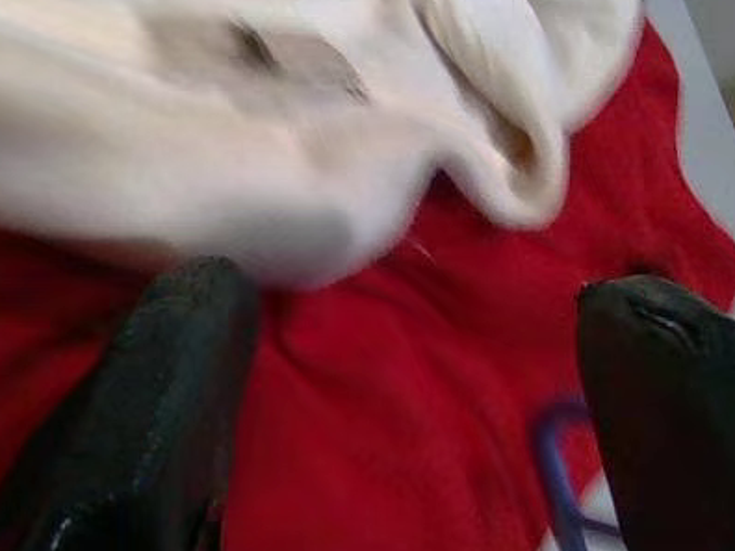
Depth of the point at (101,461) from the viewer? Somewhere near 6.1 cm.
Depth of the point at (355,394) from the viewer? Somewhere near 13.5 cm.
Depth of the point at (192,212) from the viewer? Somewhere near 10.3 cm.
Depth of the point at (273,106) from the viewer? Somewhere near 13.0 cm.
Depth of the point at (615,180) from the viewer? Somewhere near 23.7 cm.
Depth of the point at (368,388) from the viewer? Somewhere near 13.7 cm.
